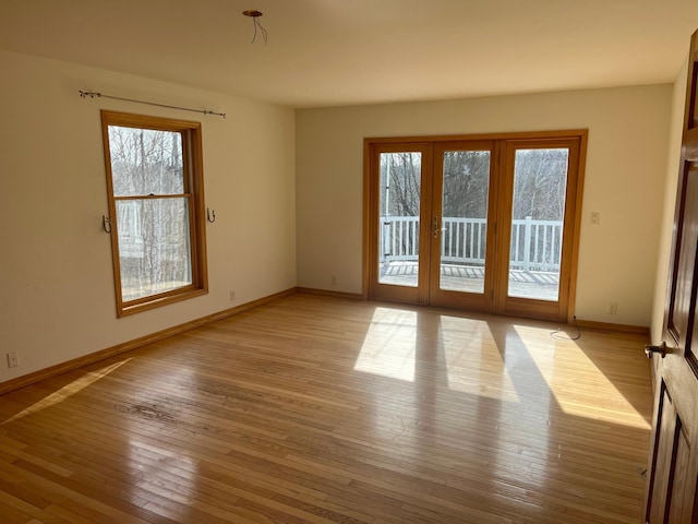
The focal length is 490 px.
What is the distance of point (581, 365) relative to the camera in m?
4.02

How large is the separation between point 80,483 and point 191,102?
3.55 meters

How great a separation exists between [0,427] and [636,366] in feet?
15.2

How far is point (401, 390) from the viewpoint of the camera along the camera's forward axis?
11.5ft

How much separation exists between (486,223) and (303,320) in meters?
2.31

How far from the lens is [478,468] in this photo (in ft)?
8.37

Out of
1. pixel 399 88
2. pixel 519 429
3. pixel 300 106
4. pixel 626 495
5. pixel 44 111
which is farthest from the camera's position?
pixel 300 106

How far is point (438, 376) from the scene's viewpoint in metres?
3.78

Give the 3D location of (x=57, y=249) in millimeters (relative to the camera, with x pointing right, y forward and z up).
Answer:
(-2234, 3715, 96)

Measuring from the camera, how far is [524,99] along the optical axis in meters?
5.04

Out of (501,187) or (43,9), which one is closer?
(43,9)

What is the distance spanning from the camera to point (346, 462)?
261cm

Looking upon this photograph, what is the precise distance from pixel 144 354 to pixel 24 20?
267 cm

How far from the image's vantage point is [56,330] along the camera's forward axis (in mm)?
3756

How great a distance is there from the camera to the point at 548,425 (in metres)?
3.01

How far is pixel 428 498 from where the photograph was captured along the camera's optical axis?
7.57 ft

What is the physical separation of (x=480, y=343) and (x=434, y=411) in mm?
1527

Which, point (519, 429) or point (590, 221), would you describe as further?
point (590, 221)

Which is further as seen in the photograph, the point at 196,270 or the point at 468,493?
the point at 196,270

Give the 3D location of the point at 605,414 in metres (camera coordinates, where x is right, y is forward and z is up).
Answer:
(1.68, 3.16, -0.99)

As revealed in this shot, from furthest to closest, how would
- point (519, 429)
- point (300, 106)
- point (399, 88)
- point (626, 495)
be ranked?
point (300, 106) > point (399, 88) > point (519, 429) > point (626, 495)

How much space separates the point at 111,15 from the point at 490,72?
9.19 ft

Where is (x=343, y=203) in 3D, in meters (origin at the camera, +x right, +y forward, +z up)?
(-0.08, 6.18, 0.74)
